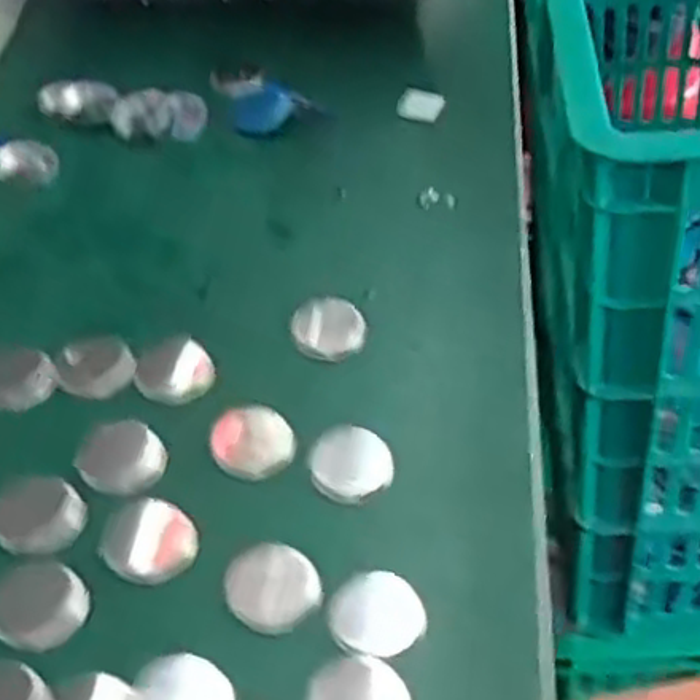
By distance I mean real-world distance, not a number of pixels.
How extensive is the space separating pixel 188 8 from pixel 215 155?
134 millimetres

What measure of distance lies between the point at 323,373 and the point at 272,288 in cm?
5.4

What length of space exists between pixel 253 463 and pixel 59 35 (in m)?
0.34

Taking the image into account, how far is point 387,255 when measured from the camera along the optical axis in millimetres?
489

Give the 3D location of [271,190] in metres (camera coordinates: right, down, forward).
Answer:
(-0.037, -0.077, 0.523)

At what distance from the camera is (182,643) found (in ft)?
1.16

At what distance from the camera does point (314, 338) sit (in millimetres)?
451

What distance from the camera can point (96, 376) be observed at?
448 millimetres

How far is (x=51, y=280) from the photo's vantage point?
49.6cm

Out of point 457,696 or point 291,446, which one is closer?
point 457,696

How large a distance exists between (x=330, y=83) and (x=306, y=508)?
32.9cm

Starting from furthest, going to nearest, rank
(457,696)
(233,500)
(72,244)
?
(72,244)
(233,500)
(457,696)

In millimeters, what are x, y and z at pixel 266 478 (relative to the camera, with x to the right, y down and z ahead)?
(-31, 49, 404)

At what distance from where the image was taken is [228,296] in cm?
47.0

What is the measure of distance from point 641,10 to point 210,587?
69.2 cm

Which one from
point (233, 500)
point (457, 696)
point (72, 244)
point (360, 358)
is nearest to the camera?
point (457, 696)

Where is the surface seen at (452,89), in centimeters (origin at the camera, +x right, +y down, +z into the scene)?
(6.0, -14.8, 60.4)

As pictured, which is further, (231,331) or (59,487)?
(231,331)

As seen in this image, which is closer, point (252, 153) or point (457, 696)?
point (457, 696)

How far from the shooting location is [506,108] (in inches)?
22.71

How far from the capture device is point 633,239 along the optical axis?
18.24 inches

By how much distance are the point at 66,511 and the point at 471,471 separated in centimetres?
15.1

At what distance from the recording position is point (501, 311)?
46.4 cm
